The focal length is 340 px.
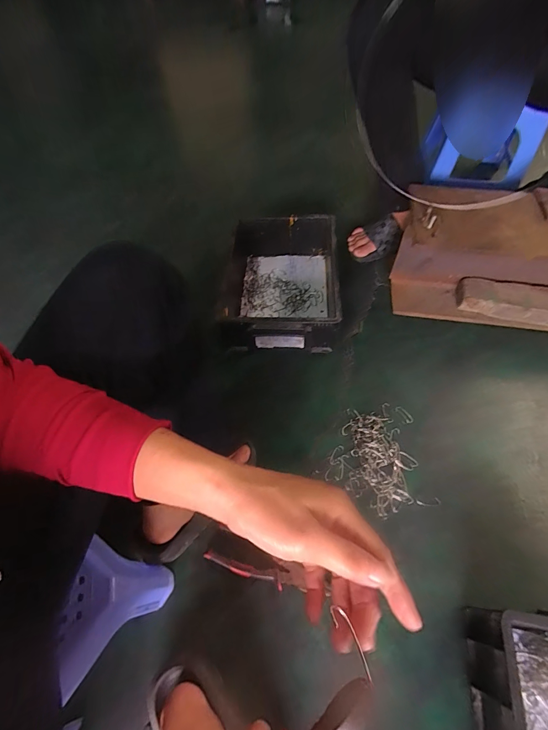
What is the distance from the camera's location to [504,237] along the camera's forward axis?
649 mm

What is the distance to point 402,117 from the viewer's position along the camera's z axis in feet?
2.695

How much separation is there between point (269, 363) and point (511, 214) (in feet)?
1.885

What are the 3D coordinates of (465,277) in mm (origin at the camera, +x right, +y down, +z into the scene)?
(457, -208, 800)

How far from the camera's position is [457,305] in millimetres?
798

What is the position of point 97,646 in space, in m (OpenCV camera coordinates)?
(-0.211, 0.337, 0.405)

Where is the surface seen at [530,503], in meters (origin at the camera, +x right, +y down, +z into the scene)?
(0.448, 0.243, 0.589)

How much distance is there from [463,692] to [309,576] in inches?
17.45

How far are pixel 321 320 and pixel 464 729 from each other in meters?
0.625

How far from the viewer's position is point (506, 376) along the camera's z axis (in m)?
0.721

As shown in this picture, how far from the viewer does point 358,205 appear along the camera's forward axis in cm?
97.1

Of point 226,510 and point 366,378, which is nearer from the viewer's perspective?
point 226,510

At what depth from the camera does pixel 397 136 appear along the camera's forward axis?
0.854 metres

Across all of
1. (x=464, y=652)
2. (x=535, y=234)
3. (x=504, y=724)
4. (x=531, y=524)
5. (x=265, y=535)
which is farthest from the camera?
(x=535, y=234)

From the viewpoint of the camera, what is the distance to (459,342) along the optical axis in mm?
775

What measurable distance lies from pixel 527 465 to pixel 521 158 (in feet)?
2.730

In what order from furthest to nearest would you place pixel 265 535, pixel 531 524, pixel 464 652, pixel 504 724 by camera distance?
pixel 531 524 > pixel 464 652 > pixel 504 724 > pixel 265 535

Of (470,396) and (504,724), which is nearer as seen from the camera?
(504,724)

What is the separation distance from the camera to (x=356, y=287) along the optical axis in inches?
33.91

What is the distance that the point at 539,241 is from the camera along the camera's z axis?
0.639 metres

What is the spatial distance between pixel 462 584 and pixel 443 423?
0.899 feet

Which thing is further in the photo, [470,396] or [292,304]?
[292,304]
